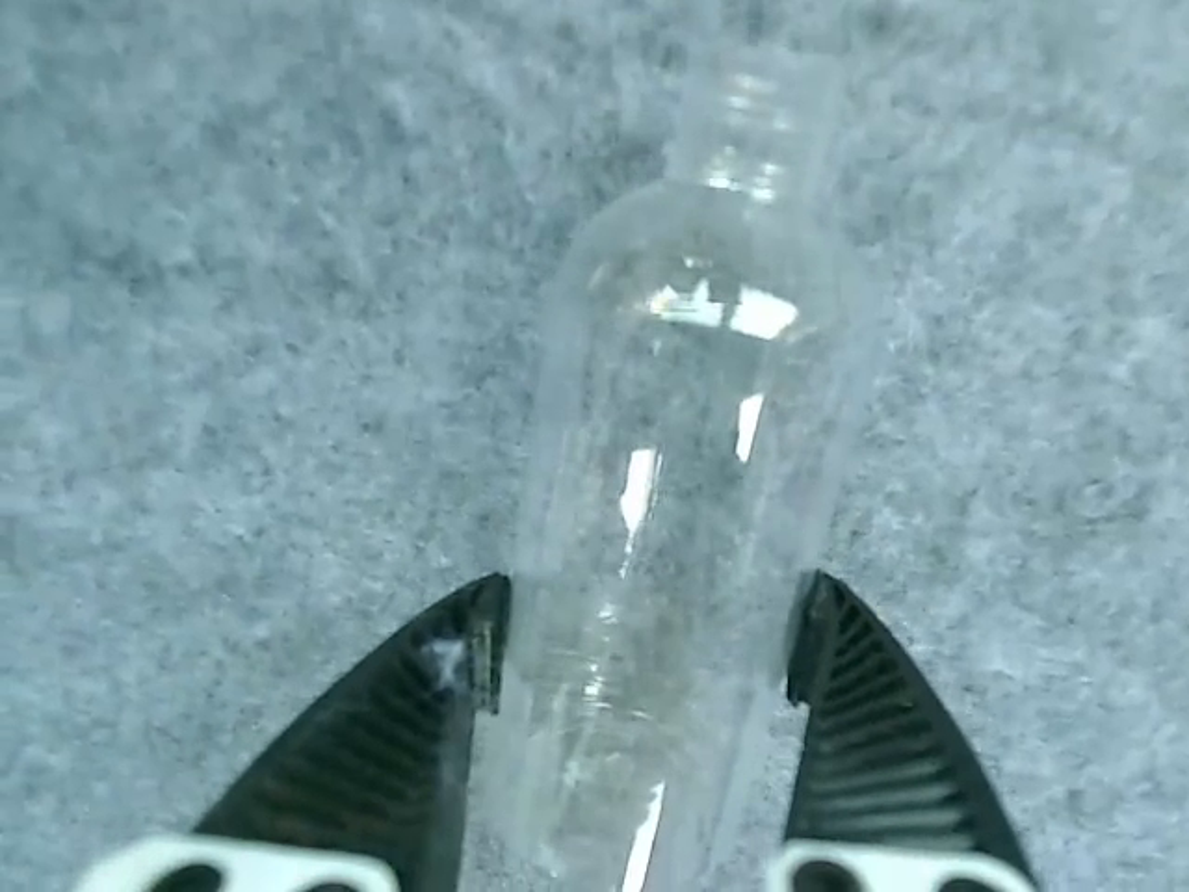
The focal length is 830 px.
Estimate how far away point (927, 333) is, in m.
0.120
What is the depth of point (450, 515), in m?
0.138
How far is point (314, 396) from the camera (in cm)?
13.0
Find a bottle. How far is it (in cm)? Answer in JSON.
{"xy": [708, 316], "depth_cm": 11.3}
